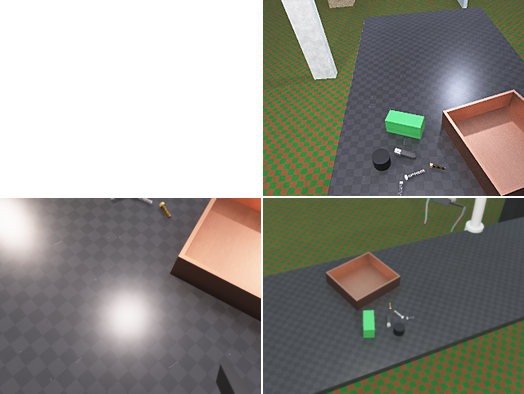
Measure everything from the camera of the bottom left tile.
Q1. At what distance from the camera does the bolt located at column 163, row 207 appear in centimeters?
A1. About 39.1 cm

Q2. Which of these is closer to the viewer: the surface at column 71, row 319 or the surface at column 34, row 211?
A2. The surface at column 71, row 319

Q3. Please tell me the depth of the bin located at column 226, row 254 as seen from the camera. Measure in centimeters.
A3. About 36.4 cm

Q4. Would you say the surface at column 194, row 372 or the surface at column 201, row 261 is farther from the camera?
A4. The surface at column 201, row 261

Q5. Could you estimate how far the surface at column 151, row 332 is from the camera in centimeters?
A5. About 30.6 cm

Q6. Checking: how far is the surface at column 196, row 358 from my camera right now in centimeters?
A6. About 29.7 cm

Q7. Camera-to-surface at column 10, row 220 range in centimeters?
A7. About 36.5 cm

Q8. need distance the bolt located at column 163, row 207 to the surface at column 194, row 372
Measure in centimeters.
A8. About 28.6 cm

